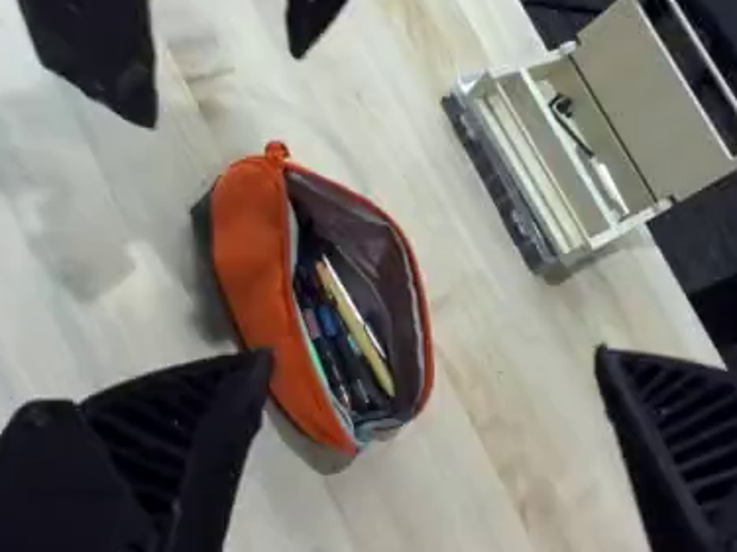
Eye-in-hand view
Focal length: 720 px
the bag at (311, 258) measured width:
131 millimetres.
